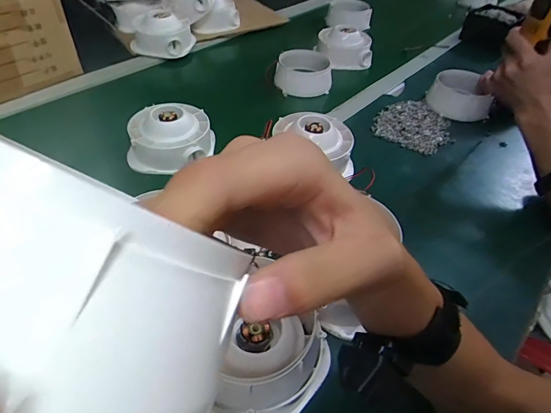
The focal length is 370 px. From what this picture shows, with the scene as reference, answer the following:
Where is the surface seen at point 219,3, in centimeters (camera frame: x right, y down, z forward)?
(-14.0, -51.2, 92.4)

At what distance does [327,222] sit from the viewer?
146 millimetres

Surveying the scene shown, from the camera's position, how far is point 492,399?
0.906 feet

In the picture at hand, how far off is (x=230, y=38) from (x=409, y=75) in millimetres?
449

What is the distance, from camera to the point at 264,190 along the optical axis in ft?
0.381

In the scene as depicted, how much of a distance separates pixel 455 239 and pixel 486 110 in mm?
266

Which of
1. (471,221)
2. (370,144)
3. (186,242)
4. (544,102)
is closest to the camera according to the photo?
(186,242)

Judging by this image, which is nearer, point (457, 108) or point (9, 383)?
point (9, 383)

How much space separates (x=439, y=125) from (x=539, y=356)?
517 millimetres

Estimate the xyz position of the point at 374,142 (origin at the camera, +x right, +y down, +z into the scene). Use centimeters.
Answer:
(18.2, -11.8, 67.2)

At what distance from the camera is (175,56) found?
0.838 m

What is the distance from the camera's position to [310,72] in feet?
2.612

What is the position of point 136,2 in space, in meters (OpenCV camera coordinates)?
(-0.350, -0.512, 0.921)

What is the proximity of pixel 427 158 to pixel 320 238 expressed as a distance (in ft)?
1.805

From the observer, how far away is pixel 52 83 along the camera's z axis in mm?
728

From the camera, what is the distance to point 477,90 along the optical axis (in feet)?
2.360

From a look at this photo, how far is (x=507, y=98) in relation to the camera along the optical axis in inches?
22.92

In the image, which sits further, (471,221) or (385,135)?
(385,135)

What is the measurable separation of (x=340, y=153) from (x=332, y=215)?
1.502ft

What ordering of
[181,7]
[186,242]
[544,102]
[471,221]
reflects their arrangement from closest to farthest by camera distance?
1. [186,242]
2. [544,102]
3. [471,221]
4. [181,7]

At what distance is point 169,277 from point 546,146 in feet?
2.165

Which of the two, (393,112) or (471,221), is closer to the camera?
(471,221)

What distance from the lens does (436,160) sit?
2.063ft
